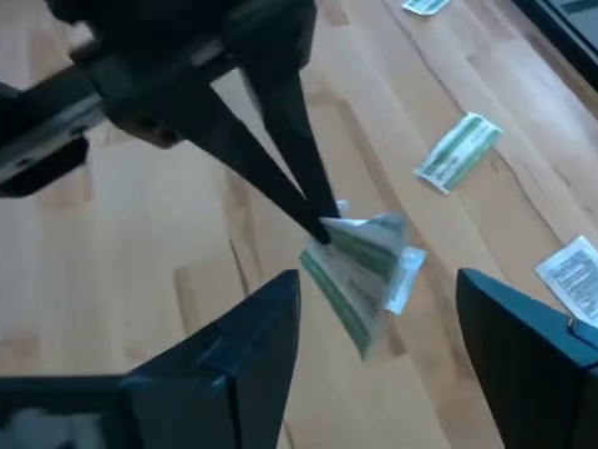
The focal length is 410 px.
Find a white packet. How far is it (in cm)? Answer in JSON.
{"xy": [588, 280], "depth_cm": 29.1}
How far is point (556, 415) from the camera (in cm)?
6.7
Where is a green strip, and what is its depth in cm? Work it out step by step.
Pixel: (459, 152)
Opposite edges: (443, 138), (473, 165)
Size in pixels = √((473 - 443)² + (165 - 138)²) = 40 px
Physical size ≈ 3.5 cm
Distance from the camera = focal length × physical size / size in pixels = 410 × 3.5 / 40 = 35.9 cm
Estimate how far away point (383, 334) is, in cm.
26.9
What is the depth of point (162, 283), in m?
0.28
